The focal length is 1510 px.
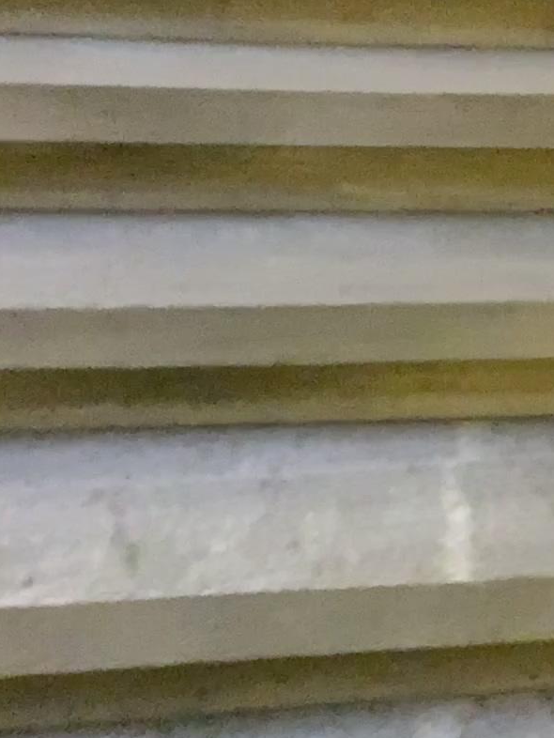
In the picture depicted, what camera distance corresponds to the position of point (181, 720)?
4.39 ft

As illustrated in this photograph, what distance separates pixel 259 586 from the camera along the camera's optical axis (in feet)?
4.22

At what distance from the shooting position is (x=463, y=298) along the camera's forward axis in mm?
1568

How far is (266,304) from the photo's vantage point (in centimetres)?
154

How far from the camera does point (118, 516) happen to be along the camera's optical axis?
4.58 ft

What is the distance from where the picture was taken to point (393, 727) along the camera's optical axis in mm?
1347

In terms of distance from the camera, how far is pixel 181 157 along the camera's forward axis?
1895 mm

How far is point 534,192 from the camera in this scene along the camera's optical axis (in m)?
1.91

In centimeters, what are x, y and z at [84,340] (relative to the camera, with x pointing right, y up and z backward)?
(-19, 3, -153)

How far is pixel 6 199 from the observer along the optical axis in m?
1.79
